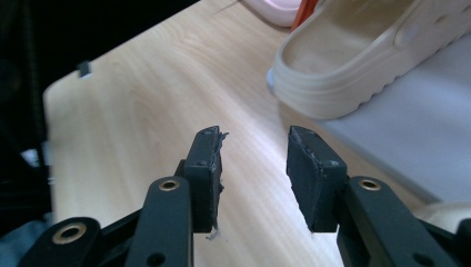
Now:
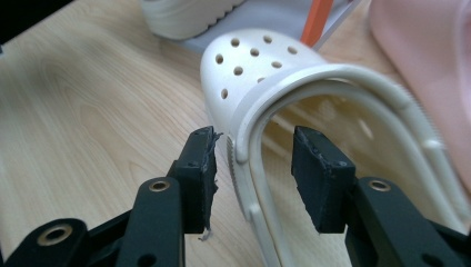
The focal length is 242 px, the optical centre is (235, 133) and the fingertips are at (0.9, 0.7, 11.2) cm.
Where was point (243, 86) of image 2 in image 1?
out of view
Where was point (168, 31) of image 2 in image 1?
[306, 108]
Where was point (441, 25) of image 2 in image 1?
out of view
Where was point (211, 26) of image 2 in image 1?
[364, 103]
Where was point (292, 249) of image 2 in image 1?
out of view
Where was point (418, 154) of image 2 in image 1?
out of view
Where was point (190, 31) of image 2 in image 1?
[336, 113]
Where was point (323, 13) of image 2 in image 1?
out of view
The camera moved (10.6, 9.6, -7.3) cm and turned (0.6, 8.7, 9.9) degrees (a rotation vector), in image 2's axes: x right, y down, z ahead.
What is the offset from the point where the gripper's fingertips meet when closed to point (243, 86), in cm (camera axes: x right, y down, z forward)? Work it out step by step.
In image 1: out of view, so can't triangulate
Depth ~ 14.9 cm
Right of the camera = (x - centre x) * depth / focal length = (243 - 235) * 14.9 / 242 = 0.5 cm
Down from the camera = (y - centre y) * depth / focal length = (86 - 133) * 14.9 / 242 = -2.9 cm
Offset = (right, down, depth) - fingertips = (0.5, -2.9, 14.9) - (0.9, 0.7, 11.2) = (-0.4, -3.6, 3.7) cm
Between the fingers? no
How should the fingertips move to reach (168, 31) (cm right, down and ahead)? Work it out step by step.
In image 1: (306, 108)
Lens distortion: small
Without the rotation = (306, 108) rotated by (-0.6, -8.7, -9.9) degrees = (263, 103)
Shift in x = 263 - 168 = 95 px
Pixels from centre = 263 - 235 = 28 px
Depth = (focal length * move right - pixels from centre * move ahead) / shift = (242 * 10.6 - 28 * (-7.3)) / 95 = (2565.2 - (-204.4)) / 95 = 2769.6 / 95 = 29.2 cm
Right of the camera = (x - centre x) * depth / focal length = (168 - 235) * 29.2 / 242 = -8.1 cm
Down from the camera = (y - centre y) * depth / focal length = (31 - 133) * 29.2 / 242 = -12.3 cm
Offset = (right, down, depth) - fingertips = (-8.1, -12.3, 29.2) - (0.9, 0.7, 11.2) = (-9.0, -13.0, 18.0) cm
Between the fingers? no
